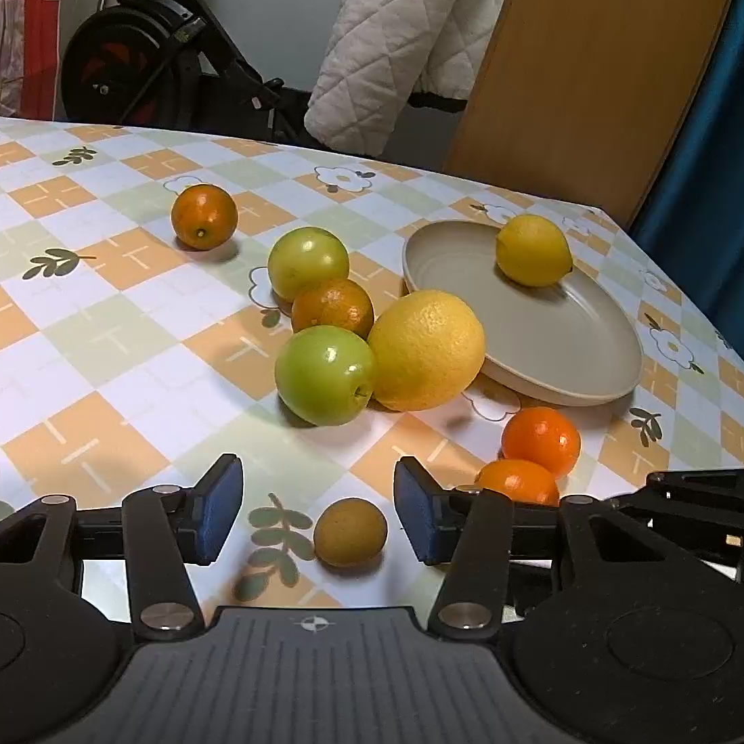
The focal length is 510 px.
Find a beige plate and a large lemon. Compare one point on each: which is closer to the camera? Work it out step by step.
Beige plate: pixel (565, 344), depth ~ 33.8 cm
Large lemon: pixel (426, 348), depth ~ 23.1 cm
Comparison: 23.1 < 33.8
Closer to the camera: large lemon
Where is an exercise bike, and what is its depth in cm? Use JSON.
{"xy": [166, 46], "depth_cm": 100.8}
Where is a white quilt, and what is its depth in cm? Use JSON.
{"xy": [409, 26], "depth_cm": 70.7}
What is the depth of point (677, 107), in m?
0.534
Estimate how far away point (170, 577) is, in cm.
6.9
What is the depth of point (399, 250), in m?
0.389
